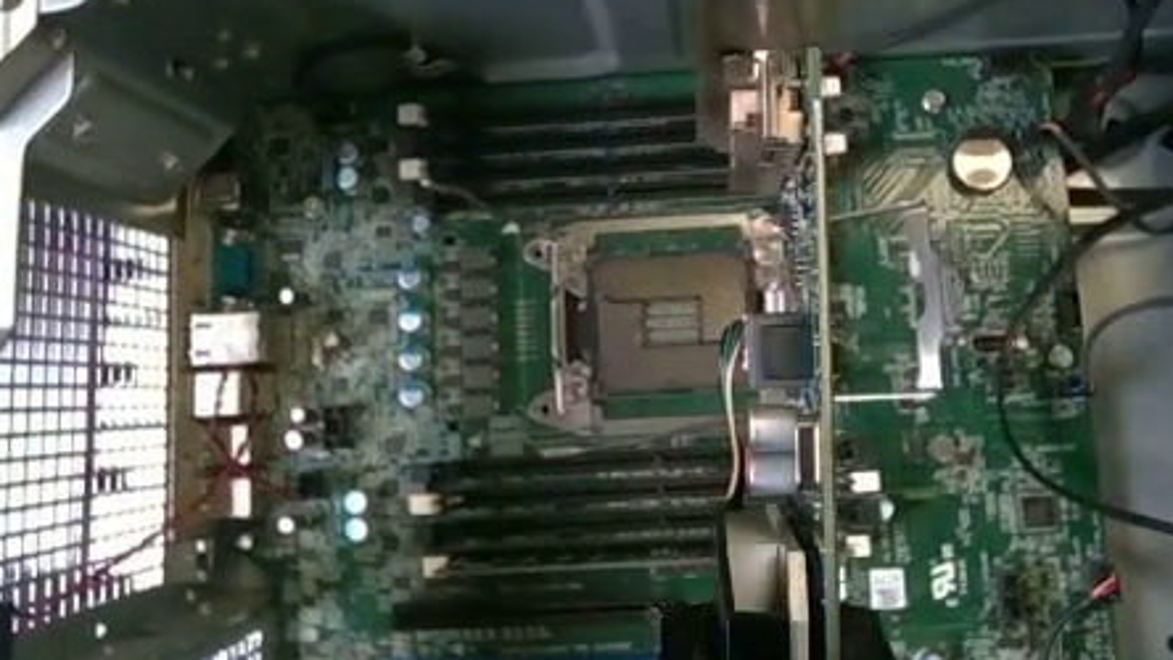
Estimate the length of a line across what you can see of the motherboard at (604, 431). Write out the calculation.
Actual span ≈ 28.8 cm
Opposite edges: (264, 449), (1085, 407)
Apparent span = √((1085 - 264)² + (449 - 407)²) = 822 px
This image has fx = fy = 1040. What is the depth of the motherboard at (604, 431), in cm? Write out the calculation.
Distance = focal length × actual span / apparent span = 1040 × 28.8 / 822 = 36.4 cm
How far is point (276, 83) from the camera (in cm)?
36.4
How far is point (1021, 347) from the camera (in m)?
0.355
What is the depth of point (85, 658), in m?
0.274
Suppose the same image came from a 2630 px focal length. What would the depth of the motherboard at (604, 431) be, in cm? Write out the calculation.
Distance = focal length × actual span / apparent span = 2630 × 28.8 / 822 = 92.1 cm
